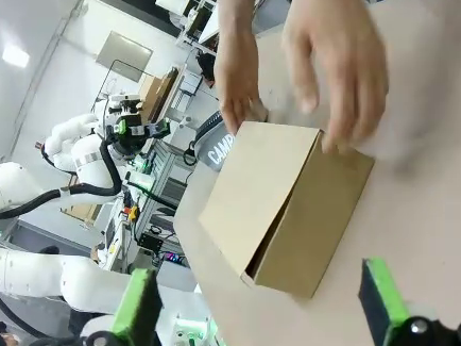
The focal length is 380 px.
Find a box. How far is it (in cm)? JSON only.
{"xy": [282, 201], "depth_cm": 40.8}
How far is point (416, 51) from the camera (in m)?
0.43
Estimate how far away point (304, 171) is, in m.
0.40
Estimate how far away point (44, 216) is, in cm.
525.7
